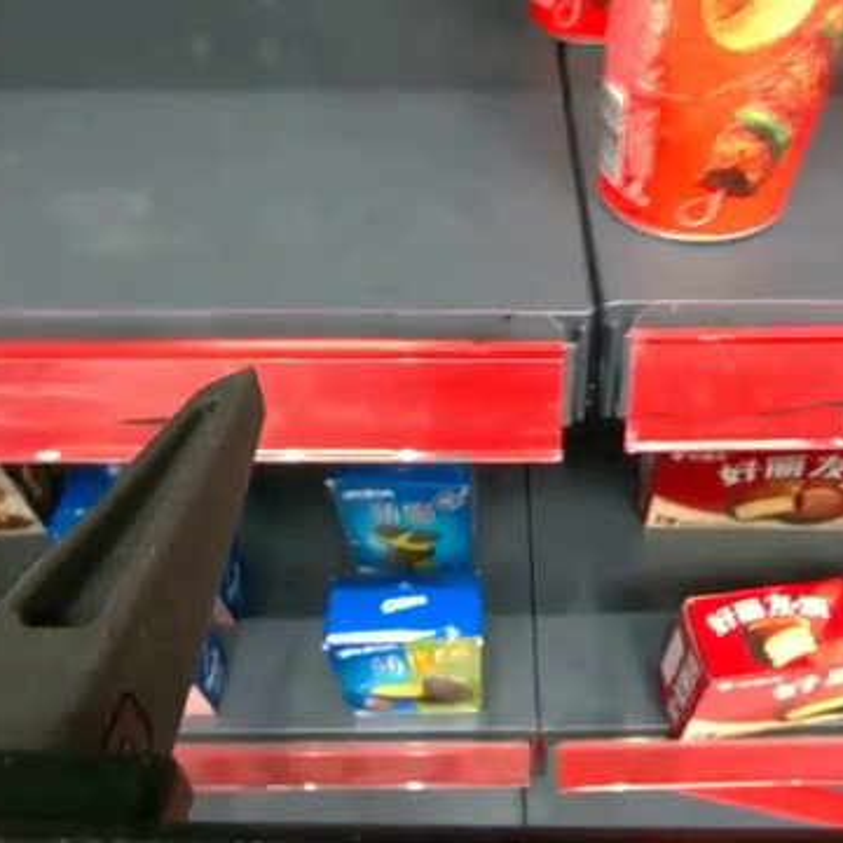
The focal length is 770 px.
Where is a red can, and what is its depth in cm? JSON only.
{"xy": [715, 62], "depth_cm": 21.1}
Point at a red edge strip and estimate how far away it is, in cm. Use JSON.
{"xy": [394, 764], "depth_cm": 55.9}
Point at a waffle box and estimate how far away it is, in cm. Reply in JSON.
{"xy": [809, 652], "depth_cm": 47.7}
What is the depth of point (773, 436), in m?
0.244
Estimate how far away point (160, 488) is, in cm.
9.5
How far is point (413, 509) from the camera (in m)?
0.558
